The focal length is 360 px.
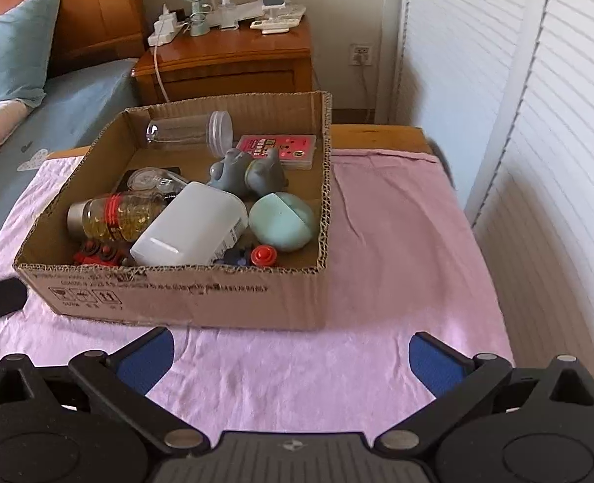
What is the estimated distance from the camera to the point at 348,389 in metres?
0.244

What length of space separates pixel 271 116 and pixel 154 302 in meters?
0.251

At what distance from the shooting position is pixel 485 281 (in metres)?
0.296

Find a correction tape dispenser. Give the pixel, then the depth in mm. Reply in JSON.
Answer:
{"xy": [153, 180], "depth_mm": 348}

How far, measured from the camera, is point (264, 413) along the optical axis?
0.235m

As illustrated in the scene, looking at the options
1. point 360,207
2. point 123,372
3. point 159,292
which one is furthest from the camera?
point 360,207

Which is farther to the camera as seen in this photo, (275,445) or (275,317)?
(275,317)

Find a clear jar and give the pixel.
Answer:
(187,130)

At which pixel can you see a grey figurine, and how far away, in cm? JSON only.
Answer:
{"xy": [246, 171], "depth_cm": 32.9}

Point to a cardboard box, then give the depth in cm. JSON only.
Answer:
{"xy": [187, 294], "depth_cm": 23.8}

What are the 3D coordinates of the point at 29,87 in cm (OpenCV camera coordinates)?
(-74.0, -43.3, 75.1)

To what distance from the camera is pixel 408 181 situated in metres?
0.379

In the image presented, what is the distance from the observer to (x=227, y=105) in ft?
1.283

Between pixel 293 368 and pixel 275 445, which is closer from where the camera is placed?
pixel 275 445

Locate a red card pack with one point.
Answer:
(281, 149)

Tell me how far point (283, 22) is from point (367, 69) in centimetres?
46.5

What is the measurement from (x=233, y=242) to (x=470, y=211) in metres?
0.563

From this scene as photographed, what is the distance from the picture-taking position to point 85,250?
0.285 metres

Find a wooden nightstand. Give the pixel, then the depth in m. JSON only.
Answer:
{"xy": [226, 58], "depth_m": 0.826}

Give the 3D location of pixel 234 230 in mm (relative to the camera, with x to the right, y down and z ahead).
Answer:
(-49, -8, 288)

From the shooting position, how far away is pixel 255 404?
24.0 centimetres

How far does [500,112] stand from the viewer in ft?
1.707

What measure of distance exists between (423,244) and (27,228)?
457mm
